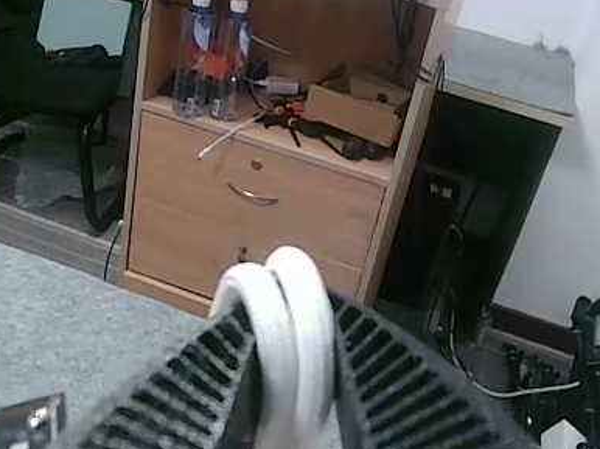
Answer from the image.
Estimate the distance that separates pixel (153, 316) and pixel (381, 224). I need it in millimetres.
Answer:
773 millimetres
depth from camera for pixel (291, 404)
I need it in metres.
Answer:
0.120 metres
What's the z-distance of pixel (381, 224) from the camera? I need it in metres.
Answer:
1.352 metres
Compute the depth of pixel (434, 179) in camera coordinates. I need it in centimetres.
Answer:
160.4 centimetres
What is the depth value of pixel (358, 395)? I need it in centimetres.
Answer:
10.2 centimetres
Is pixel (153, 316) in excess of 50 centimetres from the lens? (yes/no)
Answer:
Yes
